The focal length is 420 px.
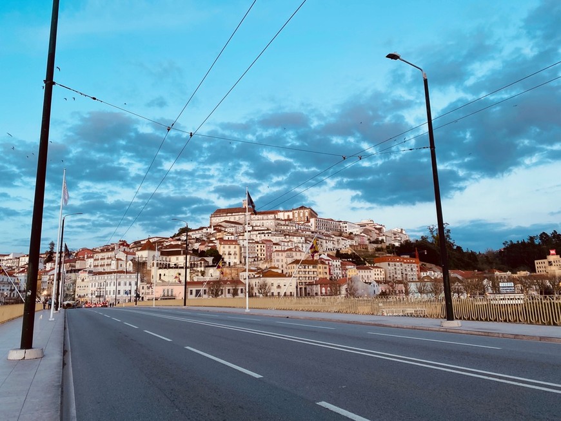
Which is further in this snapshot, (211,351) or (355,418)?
(211,351)

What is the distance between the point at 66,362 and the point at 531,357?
11.1 meters

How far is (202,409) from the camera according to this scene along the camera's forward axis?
5758mm

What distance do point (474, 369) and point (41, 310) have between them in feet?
206

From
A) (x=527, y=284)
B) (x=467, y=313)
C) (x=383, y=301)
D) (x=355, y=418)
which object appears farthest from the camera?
(x=527, y=284)

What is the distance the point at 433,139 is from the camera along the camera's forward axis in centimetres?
1858

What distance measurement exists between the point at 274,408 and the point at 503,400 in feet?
10.3

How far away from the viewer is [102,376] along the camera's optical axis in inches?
331

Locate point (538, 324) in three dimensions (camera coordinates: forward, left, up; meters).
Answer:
(17.30, -10.64, -4.71)

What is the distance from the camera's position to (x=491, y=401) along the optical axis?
5.68m

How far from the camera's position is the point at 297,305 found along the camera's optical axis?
36.6m

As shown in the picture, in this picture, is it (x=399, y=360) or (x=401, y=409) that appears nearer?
(x=401, y=409)

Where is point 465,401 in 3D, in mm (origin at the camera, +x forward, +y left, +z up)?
(5707, -2518, -2610)

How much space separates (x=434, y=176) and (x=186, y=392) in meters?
14.9

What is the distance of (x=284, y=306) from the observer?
38531 mm

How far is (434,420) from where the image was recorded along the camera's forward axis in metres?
4.99

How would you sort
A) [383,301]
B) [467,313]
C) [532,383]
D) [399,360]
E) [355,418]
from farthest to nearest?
[383,301]
[467,313]
[399,360]
[532,383]
[355,418]

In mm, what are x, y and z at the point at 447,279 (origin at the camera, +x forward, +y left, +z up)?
(16844, -6731, -2775)

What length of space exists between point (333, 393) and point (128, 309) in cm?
5038

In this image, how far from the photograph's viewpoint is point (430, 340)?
12992 millimetres

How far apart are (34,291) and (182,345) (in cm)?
446

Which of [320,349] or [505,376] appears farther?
[320,349]

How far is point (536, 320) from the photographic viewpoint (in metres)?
17.7
